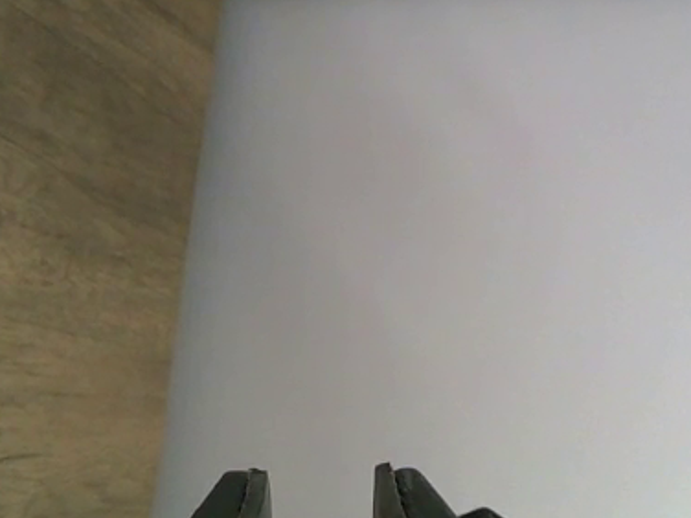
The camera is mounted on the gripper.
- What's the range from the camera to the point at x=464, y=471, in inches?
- 24.9 in.
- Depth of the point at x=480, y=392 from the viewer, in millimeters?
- 638 mm.
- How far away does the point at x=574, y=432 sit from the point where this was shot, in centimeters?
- 61.3 cm.
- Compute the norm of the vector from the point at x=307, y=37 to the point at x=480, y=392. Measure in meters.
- 0.387 m.
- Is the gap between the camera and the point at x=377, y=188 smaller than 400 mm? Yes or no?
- No.
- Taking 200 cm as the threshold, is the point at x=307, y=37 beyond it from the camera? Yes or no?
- No.
